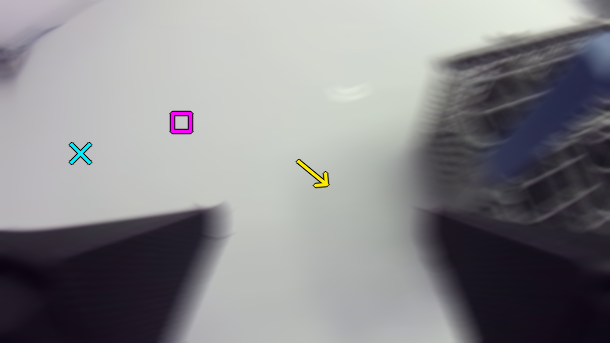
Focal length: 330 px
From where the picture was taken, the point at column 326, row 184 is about 28.5 cm away.
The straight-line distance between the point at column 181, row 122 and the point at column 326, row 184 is 16.5 cm.
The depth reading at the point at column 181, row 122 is 33.0 cm.
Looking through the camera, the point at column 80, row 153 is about 33.9 cm away.
